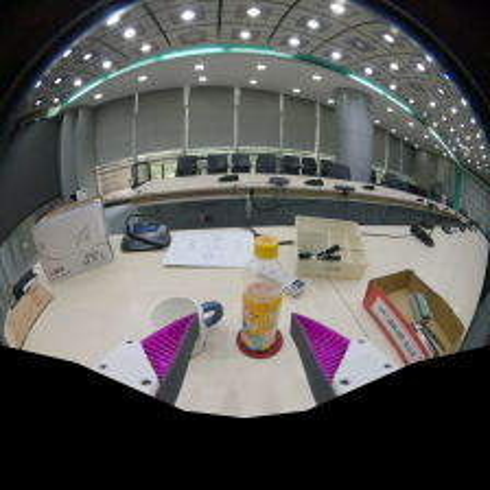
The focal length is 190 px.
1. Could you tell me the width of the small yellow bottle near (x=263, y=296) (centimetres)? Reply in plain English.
A gripper closing on the small yellow bottle near (x=263, y=296) needs an opening of about 5.0 cm.
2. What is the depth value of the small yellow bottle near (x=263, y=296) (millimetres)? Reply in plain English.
From the viewpoint of this photo, the small yellow bottle near (x=263, y=296) is 246 mm away.
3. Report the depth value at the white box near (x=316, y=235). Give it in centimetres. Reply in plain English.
From the viewpoint of this photo, the white box near (x=316, y=235) is 55.2 cm away.
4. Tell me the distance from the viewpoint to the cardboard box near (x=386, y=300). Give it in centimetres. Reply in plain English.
The cardboard box near (x=386, y=300) is at a depth of 31.7 cm.
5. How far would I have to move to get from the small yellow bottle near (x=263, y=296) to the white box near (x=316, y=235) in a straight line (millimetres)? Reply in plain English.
Straight-line distance, the small yellow bottle near (x=263, y=296) to the white box near (x=316, y=235): 373 mm.
